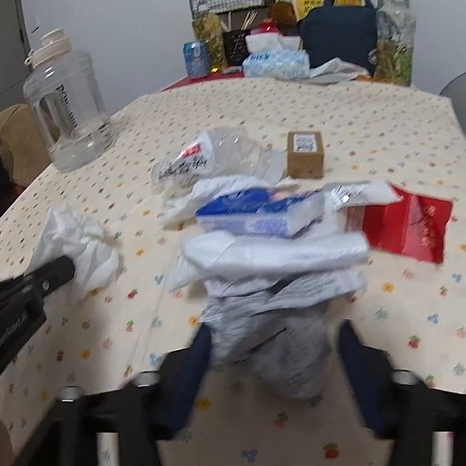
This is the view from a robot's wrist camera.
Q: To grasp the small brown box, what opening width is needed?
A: 1.2 in or so.
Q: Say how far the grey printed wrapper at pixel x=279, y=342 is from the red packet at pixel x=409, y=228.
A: I'd say 4.8 in.
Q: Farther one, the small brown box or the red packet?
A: Farther: the small brown box
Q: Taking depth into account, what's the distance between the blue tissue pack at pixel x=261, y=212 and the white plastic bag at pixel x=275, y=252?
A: Just about 2.0 in.
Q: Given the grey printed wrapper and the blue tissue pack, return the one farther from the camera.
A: The blue tissue pack is further.
